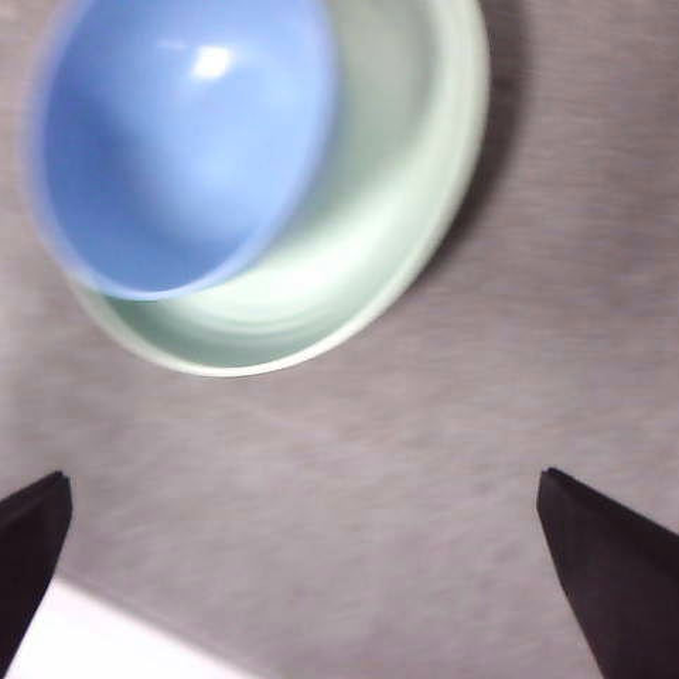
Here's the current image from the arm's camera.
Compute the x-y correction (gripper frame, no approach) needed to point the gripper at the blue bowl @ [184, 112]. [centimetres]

5.6 cm to the left, then 6.2 cm up

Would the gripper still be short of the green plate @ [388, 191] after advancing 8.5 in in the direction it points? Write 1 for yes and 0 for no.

0

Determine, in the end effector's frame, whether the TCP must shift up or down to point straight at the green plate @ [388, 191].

up

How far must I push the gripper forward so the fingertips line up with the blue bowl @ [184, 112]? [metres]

about 0.211 m

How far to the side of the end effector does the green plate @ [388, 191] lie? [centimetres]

3.3 cm to the right

